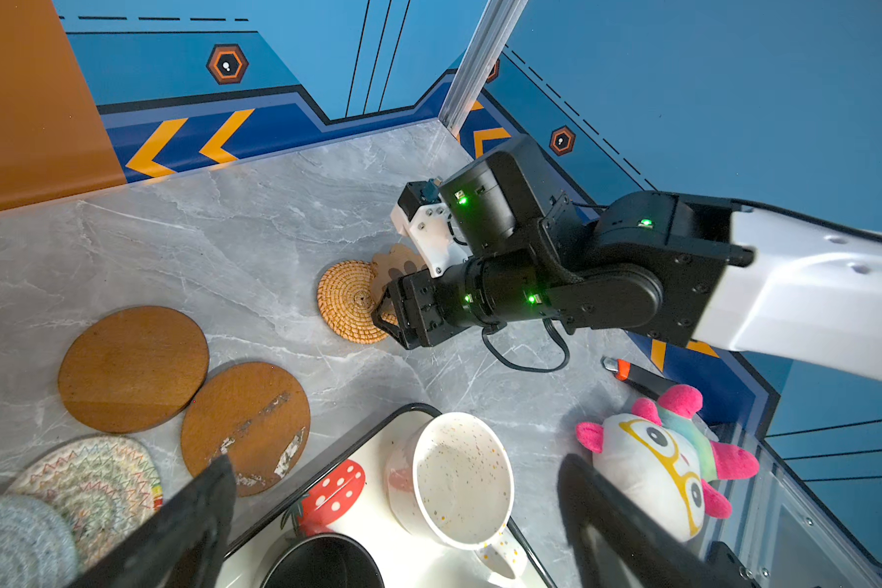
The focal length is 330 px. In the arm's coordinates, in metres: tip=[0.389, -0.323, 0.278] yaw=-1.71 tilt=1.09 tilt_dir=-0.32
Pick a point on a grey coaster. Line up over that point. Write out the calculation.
Grey coaster: pixel (2, 541)
Spot straight below the gripper: (300, 511)
Gap right in the picture ≈ -0.195 m
Gap up in the picture ≈ -0.017 m
Picture right, in the arm's axes = (cos(yaw), sin(yaw)) = (cos(-1.71), sin(-1.71)) = (-0.139, -0.990)
Picture up, in the arm's axes = (-sin(yaw), cos(yaw)) = (0.990, -0.139)
Move = gap right × picture right + gap up × picture up = -0.195 × (-0.139, -0.990) + (-0.017) × (0.990, -0.139) = (0.010, 0.195) m
New position = tip + move = (0.389, -0.323) + (0.010, 0.195) = (0.399, -0.128) m
Length of the move = √(0.010² + 0.195²) = 0.195 m
Already lined up (within 0.02 m)? 0.195 ≥ 0.02, so no
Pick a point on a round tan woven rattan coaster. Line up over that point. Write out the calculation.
Round tan woven rattan coaster: pixel (346, 300)
Spot straight below the gripper: (300, 511)
Gap right in the picture ≈ 0.023 m
Gap up in the picture ≈ 0.204 m
Picture right, in the arm's axes = (cos(yaw), sin(yaw)) = (cos(-1.71), sin(-1.71)) = (-0.139, -0.990)
Picture up, in the arm's axes = (-sin(yaw), cos(yaw)) = (0.990, -0.139)
Move = gap right × picture right + gap up × picture up = 0.023 × (-0.139, -0.990) + 0.204 × (0.990, -0.139) = (0.199, -0.051) m
New position = tip + move = (0.389, -0.323) + (0.199, -0.051) = (0.588, -0.374) m
Length of the move = √(0.199² + (-0.051)²) = 0.205 m
Already lined up (within 0.02 m)? 0.205 ≥ 0.02, so no
